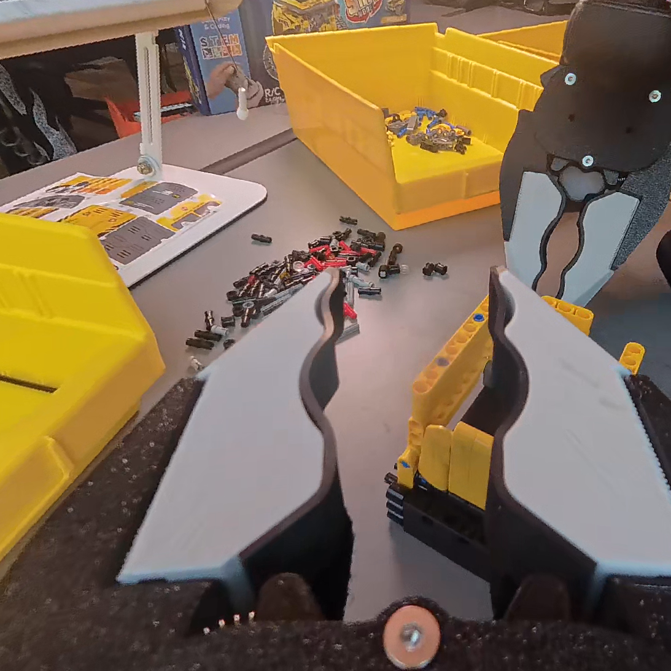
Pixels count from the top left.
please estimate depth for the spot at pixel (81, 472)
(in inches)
I'd say 10.1in.
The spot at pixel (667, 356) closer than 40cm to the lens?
Yes.
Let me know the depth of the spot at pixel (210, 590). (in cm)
The depth is 6.5cm.
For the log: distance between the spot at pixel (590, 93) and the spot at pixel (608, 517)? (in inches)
Roughly 9.9in in a straight line.
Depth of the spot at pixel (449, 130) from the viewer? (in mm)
It's roughly 547mm from the lens.
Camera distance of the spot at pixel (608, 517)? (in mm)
Roughly 63mm from the viewpoint.
